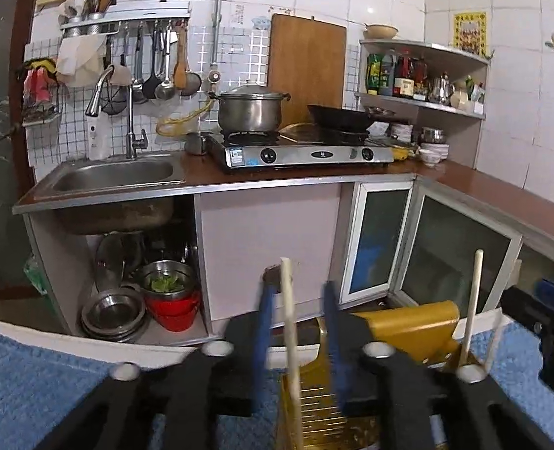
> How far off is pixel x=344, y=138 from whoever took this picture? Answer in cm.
121.4 centimetres or so.
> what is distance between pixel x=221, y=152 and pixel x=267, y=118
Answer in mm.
It comes to 217 millimetres.
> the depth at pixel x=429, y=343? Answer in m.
I'd say 0.184 metres.
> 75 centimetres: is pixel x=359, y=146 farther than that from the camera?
yes
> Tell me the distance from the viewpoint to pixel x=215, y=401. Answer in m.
0.066 metres or so.
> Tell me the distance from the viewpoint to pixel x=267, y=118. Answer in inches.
41.9 inches, roughly.
